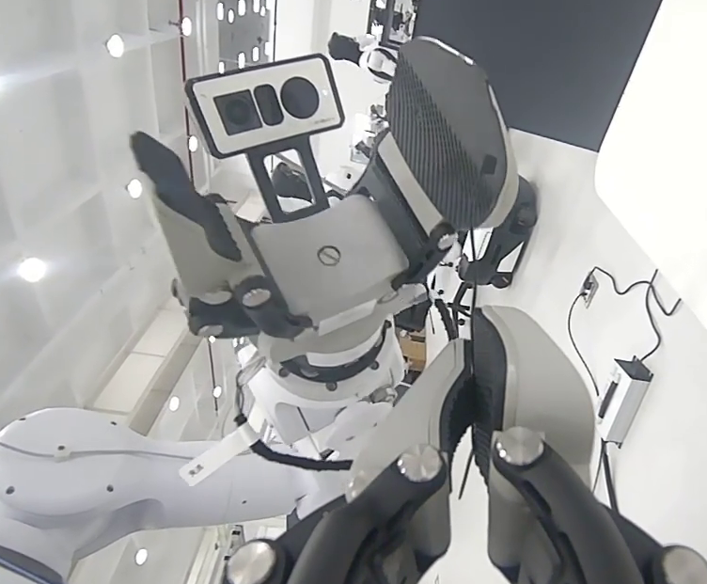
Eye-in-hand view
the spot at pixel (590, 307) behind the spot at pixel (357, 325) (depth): 1.45 m
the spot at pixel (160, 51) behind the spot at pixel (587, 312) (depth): 3.50 m
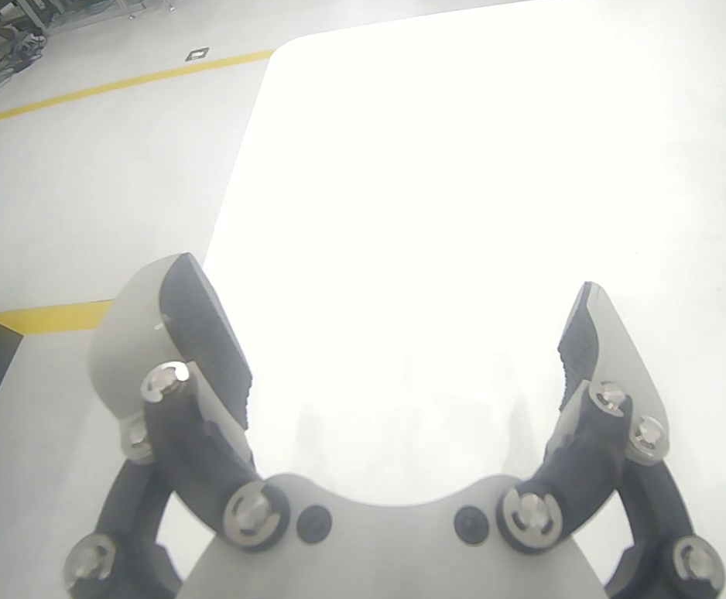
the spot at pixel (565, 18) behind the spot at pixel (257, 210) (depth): 0.06 m
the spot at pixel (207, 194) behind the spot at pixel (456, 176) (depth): 1.17 m
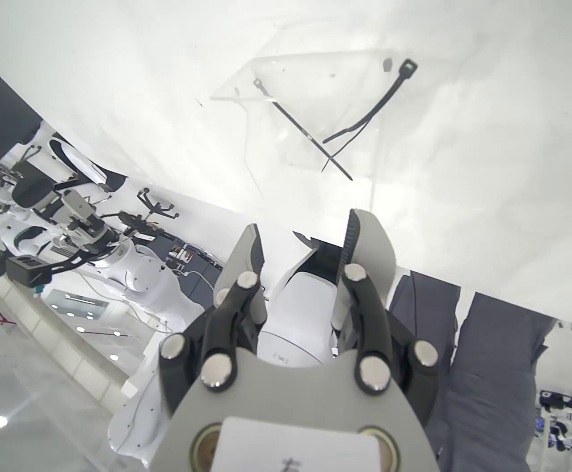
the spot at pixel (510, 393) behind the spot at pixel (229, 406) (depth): 0.35 m
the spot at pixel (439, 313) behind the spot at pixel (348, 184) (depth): 0.49 m
